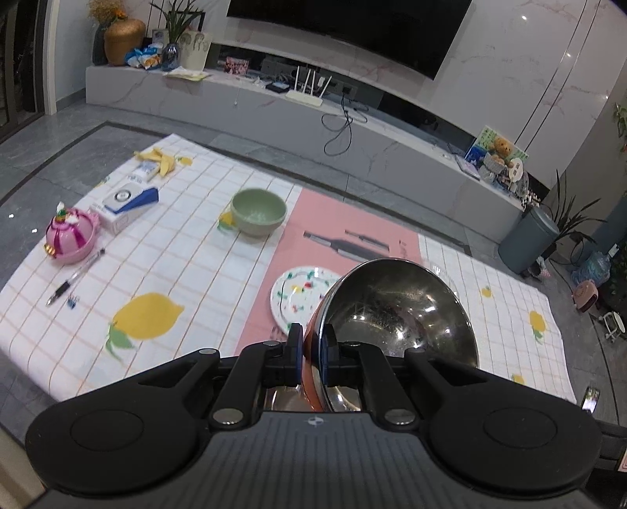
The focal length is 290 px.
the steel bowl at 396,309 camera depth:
19.4 centimetres
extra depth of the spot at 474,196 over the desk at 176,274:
107.6 centimetres
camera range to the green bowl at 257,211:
50.6 centimetres
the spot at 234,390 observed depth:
7.0 centimetres
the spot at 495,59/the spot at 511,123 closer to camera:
the spot at 495,59
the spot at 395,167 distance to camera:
147.1 centimetres
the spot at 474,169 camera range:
151.1 centimetres
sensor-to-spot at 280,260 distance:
47.2 centimetres
